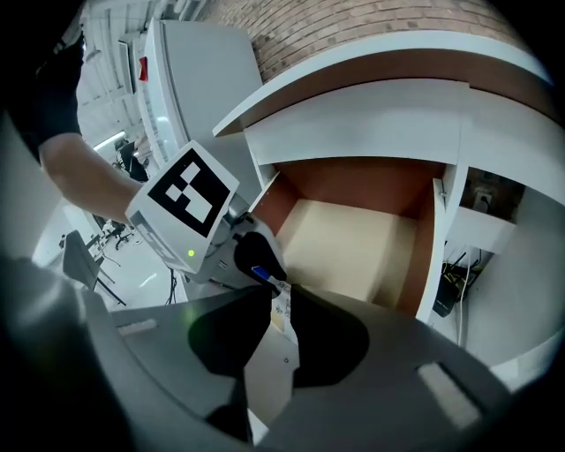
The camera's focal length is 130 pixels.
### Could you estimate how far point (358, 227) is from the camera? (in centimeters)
approximately 23.7 centimeters

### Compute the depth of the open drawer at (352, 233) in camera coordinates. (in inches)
approximately 9.4 inches

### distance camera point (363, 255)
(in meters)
approximately 0.207 meters

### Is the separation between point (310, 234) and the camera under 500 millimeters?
yes

